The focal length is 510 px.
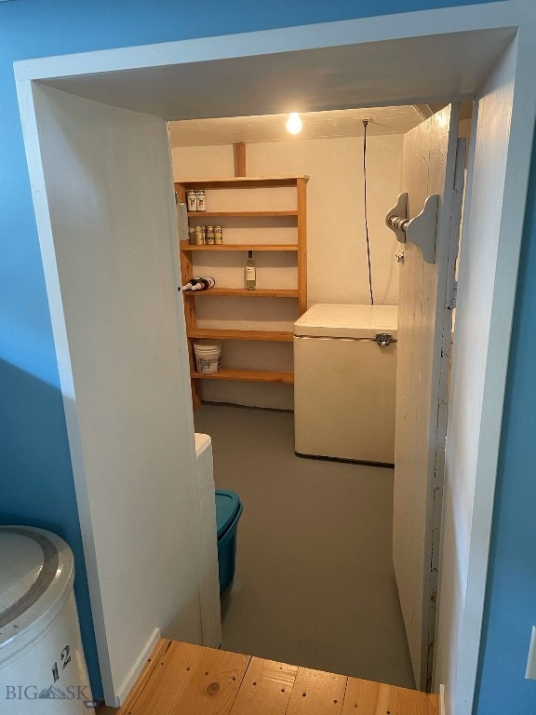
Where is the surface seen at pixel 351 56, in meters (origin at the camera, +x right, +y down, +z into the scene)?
(0.14, -0.51, 0.86)

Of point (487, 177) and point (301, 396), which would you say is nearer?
point (487, 177)

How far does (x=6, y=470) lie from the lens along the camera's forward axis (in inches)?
48.9

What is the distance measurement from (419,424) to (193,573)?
93 cm

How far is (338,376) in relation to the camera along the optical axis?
3285mm

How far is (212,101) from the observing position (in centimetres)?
120

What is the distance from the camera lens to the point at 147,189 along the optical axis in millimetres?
1394

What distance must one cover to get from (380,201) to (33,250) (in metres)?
3.03

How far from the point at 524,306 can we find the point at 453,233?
539 millimetres

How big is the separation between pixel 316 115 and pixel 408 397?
176 centimetres

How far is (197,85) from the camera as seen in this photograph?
1.04 meters

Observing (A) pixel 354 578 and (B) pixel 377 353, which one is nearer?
(A) pixel 354 578

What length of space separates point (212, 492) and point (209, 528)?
13cm

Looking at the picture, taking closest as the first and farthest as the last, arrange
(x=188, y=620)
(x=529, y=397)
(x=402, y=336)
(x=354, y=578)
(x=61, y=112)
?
(x=529, y=397), (x=61, y=112), (x=188, y=620), (x=402, y=336), (x=354, y=578)

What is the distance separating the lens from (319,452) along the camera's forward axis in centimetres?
350

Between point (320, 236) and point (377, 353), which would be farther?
point (320, 236)

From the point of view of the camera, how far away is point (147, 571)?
1437mm

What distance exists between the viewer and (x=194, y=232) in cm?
402

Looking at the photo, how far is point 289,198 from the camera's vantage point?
3.83 metres

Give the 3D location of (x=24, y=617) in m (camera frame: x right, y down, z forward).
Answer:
(-0.44, 0.48, 0.93)

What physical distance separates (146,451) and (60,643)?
1.68ft

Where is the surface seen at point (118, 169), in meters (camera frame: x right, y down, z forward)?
(-0.37, -0.46, 1.25)

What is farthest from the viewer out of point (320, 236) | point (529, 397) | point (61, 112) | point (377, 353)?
point (320, 236)
